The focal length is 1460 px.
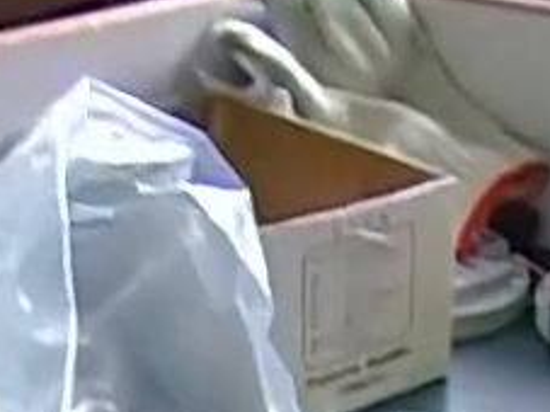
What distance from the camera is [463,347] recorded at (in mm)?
682

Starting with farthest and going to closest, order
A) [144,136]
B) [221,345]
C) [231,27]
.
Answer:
1. [231,27]
2. [221,345]
3. [144,136]

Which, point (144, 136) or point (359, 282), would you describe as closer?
point (144, 136)

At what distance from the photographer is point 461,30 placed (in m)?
0.831

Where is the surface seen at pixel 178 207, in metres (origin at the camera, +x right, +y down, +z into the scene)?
(-0.034, 0.001, 0.517)

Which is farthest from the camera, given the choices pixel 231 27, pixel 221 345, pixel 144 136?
pixel 231 27

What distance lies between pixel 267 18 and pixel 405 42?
8.3 cm

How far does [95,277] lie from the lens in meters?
0.556

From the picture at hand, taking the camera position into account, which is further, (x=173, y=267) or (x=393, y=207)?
(x=393, y=207)

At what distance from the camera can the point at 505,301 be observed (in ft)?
2.279

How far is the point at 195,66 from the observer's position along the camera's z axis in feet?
2.470

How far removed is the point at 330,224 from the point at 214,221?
75mm

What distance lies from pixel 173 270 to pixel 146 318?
0.031 meters

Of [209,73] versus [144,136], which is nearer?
[144,136]

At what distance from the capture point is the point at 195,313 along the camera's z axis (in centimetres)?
55.9

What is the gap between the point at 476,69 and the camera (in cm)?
85.0

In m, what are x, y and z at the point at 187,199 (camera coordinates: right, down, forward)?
(-0.030, -0.002, 0.515)

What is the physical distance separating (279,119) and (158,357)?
191 mm

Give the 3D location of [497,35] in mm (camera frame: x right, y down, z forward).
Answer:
(125, -96, 816)

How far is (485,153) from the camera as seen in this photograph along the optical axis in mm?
758

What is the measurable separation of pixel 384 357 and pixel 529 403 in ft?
0.239

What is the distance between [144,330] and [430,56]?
31.4cm

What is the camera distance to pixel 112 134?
20.07 inches
